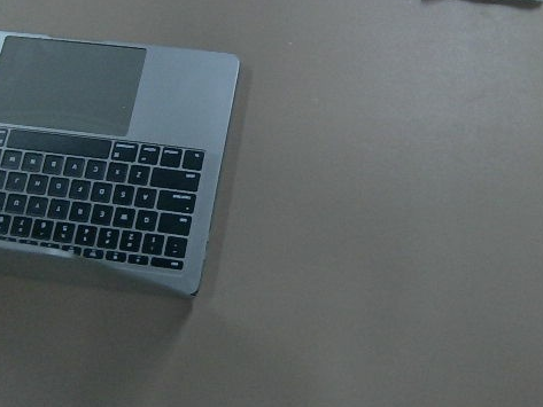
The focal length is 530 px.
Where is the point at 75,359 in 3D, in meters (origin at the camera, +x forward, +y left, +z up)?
(0.430, 0.154, -0.123)

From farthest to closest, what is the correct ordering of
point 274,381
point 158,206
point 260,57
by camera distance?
point 260,57 → point 158,206 → point 274,381

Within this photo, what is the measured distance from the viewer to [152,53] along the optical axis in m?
0.477

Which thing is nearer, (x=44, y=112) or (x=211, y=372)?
(x=211, y=372)

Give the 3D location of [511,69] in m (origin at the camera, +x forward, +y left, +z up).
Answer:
(0.441, -0.205, 0.115)

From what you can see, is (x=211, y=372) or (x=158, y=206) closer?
(x=211, y=372)

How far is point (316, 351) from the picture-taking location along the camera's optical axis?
407 millimetres

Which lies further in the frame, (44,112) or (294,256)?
(44,112)

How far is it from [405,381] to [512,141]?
0.692 feet

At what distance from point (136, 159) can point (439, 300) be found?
27.2 cm

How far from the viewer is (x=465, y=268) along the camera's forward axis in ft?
1.335

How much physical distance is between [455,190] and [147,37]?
307 mm

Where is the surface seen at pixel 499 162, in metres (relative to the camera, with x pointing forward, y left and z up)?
(0.423, -0.187, 0.034)

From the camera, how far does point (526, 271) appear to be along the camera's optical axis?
40.1 centimetres

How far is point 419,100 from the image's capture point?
44.5 cm

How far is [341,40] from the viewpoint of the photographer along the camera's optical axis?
467 mm

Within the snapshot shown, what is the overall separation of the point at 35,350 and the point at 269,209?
0.713ft

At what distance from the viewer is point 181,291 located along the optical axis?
423 mm

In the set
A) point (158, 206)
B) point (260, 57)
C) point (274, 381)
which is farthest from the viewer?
point (260, 57)

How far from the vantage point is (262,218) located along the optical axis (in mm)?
437

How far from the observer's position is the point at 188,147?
45.0 centimetres

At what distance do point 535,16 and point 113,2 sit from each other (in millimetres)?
384

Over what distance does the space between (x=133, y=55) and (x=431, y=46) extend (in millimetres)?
263
